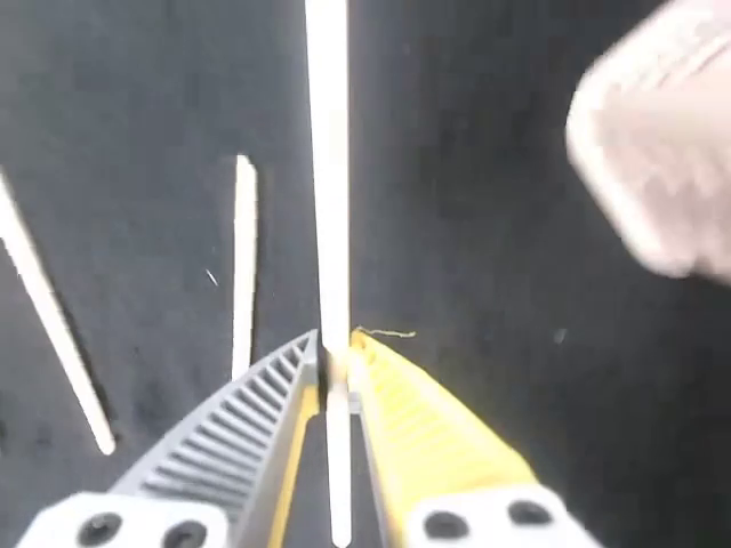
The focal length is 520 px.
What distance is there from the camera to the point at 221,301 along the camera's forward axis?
19.6 centimetres

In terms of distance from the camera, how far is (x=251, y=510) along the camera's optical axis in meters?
0.079

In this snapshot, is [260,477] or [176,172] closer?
[260,477]

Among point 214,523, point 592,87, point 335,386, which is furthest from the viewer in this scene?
point 592,87

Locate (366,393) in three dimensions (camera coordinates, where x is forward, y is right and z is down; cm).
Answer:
(11.3, 0.3, 2.7)

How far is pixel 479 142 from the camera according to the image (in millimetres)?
179

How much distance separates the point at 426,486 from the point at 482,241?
11.7 centimetres

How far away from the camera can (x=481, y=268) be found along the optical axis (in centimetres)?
18.8

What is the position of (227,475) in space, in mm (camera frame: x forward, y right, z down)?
(85, -20, 34)

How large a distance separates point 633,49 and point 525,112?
1.44 inches

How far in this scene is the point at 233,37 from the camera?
0.176 metres

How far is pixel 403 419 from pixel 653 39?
0.145 meters

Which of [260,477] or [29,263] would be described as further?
[29,263]

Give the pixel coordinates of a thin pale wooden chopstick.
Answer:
[328,171]

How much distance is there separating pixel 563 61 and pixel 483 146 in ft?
0.120

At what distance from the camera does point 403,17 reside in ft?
0.561

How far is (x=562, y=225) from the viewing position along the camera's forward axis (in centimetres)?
18.4

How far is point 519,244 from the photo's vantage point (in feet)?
0.610
